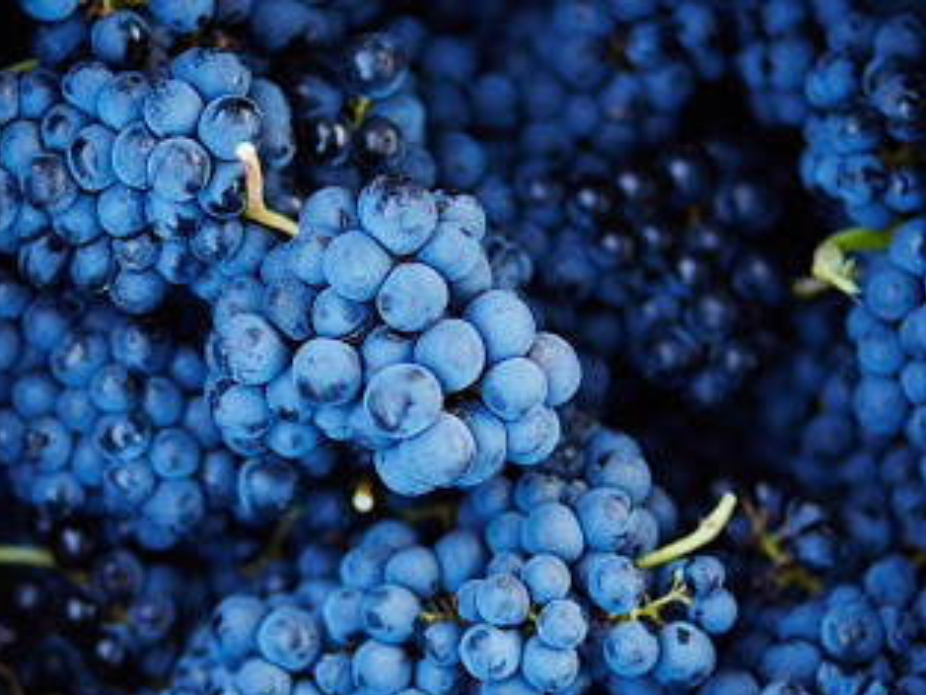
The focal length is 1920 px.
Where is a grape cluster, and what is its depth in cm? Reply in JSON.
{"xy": [66, 409], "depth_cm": 47.8}
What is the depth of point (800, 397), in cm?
52.9
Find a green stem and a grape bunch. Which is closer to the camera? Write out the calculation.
Green stem: at (841, 261), depth ≈ 49.1 cm
Grape bunch: at (81, 175), depth ≈ 44.4 cm
Compare the depths: 44.4 < 49.1
Answer: grape bunch
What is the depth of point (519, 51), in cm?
51.7
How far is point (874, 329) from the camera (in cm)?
48.8
